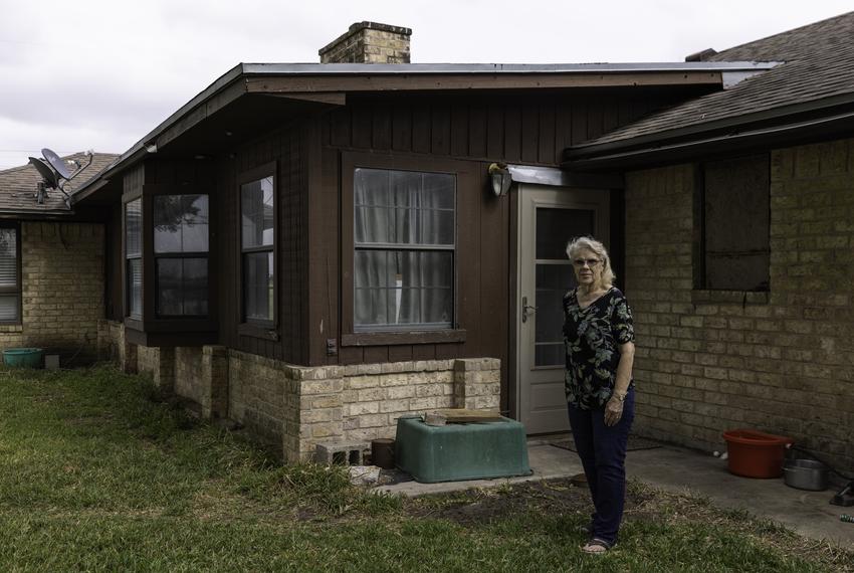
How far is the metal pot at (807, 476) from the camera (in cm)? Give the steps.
Edges: (783, 474), (826, 474)
Actual size ~ 32.0 cm
Apparent size = 826 - 783 = 43 px
Focal length ~ 810 px
Distance from the camera = focal length * actual size / apparent size = 810 * 32.0 / 43 = 602.8 cm
